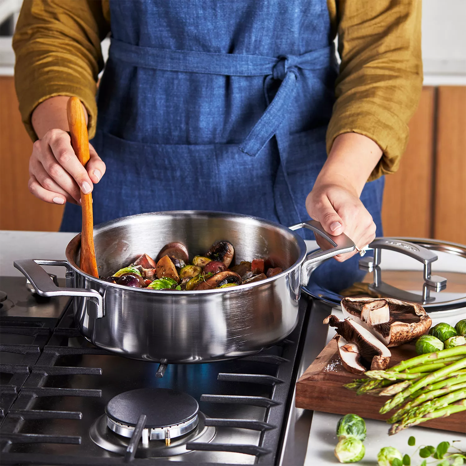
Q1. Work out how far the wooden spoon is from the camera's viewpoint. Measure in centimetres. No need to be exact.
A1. Roughly 116 centimeters.

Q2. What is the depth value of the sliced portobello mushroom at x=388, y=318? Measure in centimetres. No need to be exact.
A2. The camera is 106 centimeters from the sliced portobello mushroom at x=388, y=318.

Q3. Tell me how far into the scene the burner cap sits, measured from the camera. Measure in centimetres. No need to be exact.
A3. 96 centimeters.

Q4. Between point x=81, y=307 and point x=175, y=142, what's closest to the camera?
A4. I'd say point x=81, y=307.

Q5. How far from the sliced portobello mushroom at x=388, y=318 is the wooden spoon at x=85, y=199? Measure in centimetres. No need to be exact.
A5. approx 39 centimeters

